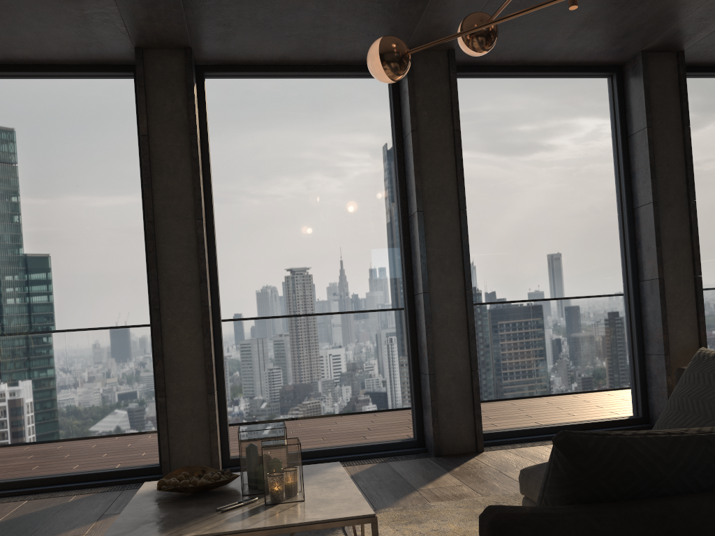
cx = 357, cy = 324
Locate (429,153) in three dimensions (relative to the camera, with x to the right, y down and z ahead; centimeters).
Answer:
(54, -127, 458)

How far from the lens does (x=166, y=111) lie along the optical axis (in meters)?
4.28

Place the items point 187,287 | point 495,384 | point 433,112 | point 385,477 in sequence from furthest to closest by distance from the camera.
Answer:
point 495,384, point 433,112, point 187,287, point 385,477

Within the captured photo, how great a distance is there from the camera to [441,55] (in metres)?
4.61

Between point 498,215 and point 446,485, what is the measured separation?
7.58 feet

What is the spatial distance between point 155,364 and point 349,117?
2.37m

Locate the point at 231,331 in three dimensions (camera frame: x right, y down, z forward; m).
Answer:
(-0.94, 0.05, 4.58)

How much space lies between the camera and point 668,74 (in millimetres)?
4925

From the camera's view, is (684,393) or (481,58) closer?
(684,393)

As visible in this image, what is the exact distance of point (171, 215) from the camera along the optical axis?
4.27 m

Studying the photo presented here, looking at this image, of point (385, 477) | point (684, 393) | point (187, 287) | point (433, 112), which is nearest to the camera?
point (684, 393)

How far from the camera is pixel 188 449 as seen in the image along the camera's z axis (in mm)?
4247

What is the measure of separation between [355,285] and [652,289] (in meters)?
2.37

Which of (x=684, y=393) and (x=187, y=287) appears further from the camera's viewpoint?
(x=187, y=287)

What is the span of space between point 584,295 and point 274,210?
2587 mm

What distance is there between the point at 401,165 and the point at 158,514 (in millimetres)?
3332

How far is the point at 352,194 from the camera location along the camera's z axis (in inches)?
187

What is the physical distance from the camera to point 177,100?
4.29 metres

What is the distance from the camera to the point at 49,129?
14.4 ft

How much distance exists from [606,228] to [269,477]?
154 inches

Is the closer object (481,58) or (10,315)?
(10,315)

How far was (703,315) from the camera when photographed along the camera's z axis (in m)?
4.89

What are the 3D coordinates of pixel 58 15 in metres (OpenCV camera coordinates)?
(-1.82, -1.89, 3.76)
